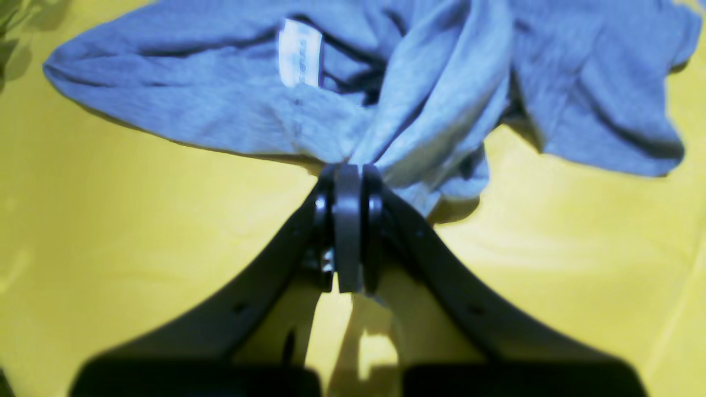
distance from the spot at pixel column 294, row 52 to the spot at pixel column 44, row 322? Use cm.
about 27.0 cm
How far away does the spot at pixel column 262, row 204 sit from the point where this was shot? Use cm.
about 23.4 cm
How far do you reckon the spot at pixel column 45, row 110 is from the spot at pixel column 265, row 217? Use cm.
about 23.5 cm
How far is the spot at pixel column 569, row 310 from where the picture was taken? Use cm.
about 20.4 cm
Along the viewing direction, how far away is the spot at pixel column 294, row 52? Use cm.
about 23.9 cm
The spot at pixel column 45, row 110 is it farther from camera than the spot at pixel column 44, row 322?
yes
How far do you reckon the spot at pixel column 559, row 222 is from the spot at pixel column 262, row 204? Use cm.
about 22.3 cm
